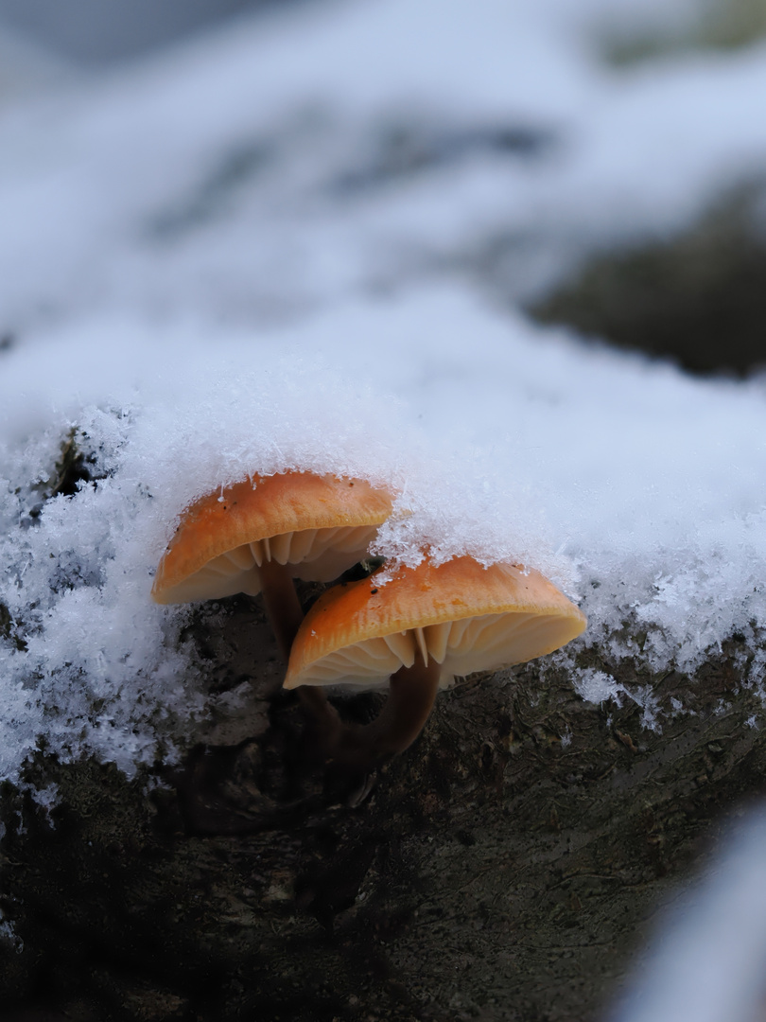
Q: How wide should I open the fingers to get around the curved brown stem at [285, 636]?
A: 0.004 m.
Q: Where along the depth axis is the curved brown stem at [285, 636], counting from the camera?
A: 0.098 m.
